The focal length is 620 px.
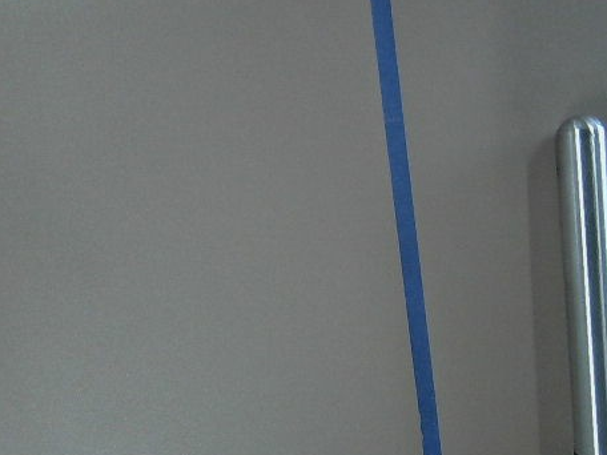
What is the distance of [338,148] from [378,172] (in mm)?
24

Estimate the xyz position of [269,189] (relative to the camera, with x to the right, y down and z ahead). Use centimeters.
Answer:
(-1.7, -2.0, 32.5)

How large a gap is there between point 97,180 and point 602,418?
28.7 cm

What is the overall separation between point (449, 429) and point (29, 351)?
0.755 ft

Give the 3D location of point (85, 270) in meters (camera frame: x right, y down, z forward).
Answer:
(-0.115, 0.023, 0.333)

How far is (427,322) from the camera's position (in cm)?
32.5

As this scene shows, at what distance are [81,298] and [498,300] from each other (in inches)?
8.71

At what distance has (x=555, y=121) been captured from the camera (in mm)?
314

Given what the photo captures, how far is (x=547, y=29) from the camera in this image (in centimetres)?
31.1

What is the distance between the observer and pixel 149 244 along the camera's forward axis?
33.1 cm

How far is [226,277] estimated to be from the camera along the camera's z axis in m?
0.329

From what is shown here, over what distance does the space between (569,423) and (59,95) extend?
32.0cm

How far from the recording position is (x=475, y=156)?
31.8 centimetres

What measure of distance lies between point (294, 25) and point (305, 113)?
4.3cm

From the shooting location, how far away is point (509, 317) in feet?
1.056

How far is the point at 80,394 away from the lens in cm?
33.8

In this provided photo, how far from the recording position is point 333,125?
321 mm

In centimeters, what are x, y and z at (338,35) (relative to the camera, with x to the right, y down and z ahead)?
(1.8, -9.7, 31.8)
